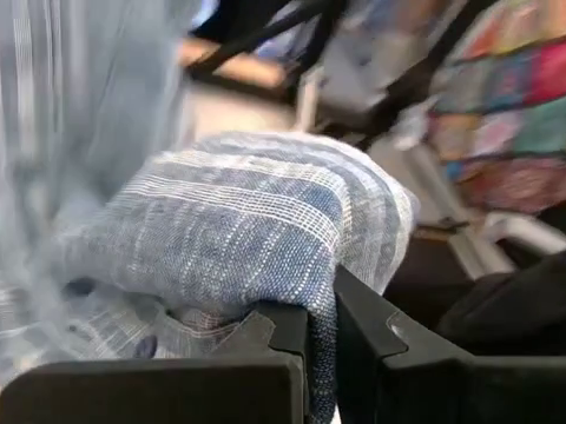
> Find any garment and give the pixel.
<305, 293>
